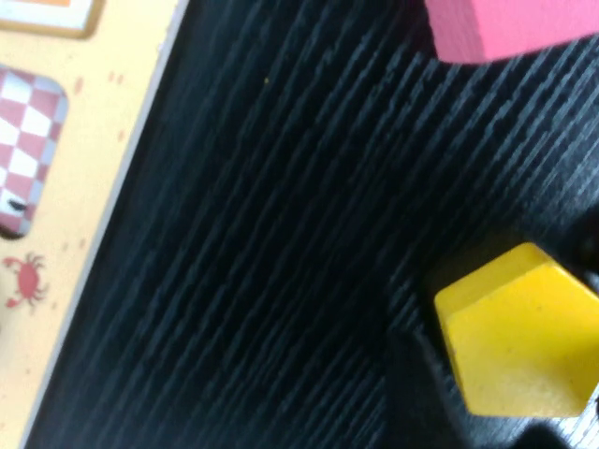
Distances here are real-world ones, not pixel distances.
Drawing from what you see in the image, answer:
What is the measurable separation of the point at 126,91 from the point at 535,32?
69 millimetres

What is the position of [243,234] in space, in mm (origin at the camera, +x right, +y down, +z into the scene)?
(-12, 1, 118)

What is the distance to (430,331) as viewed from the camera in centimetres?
12.2

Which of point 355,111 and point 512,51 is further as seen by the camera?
point 355,111

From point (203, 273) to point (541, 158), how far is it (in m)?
0.07

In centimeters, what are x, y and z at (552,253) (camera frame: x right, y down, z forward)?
(5.1, 0.5, 11.6)

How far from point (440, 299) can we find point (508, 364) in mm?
18

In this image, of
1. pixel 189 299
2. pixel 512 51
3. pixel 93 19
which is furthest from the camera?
pixel 189 299

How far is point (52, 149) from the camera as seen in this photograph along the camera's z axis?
112mm

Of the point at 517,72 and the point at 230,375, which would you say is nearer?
the point at 517,72

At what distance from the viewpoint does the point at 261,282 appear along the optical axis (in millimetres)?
121

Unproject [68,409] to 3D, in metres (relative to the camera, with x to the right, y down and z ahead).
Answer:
(-0.053, 0.041, 0.132)

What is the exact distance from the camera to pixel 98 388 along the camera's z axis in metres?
0.13

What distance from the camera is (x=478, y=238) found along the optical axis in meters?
0.12

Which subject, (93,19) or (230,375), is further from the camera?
(230,375)

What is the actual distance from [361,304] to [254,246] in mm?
26

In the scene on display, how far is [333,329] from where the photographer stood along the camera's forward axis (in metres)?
0.12

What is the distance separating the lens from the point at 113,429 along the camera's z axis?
5.24 inches

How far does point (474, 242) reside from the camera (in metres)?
0.12

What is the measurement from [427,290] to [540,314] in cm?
2.2

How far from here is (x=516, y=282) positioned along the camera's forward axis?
4.24 inches

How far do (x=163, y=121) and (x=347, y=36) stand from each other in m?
0.04

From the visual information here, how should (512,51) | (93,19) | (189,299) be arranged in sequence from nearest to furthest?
(512,51)
(93,19)
(189,299)
